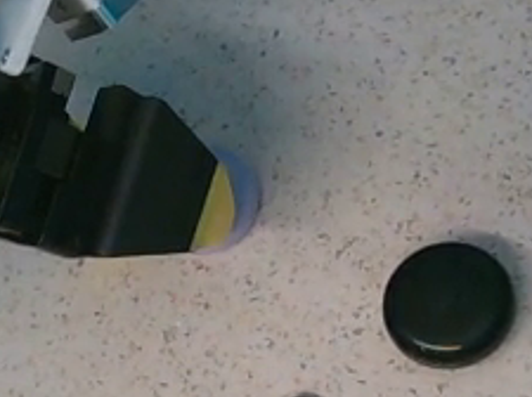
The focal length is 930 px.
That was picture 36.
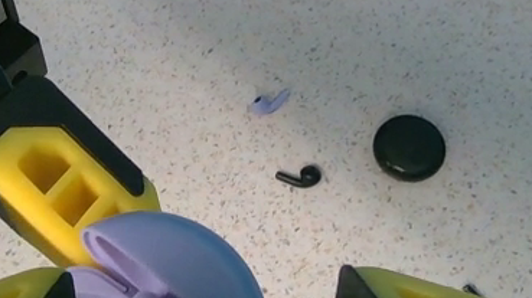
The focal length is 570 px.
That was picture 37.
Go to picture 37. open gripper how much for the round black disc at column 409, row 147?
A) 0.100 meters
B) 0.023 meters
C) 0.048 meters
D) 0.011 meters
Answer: C
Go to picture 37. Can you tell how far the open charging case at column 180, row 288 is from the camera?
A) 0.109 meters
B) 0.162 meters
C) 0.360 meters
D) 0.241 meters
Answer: A
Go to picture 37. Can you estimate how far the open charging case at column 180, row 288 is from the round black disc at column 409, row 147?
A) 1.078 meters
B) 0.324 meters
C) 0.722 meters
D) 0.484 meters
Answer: B
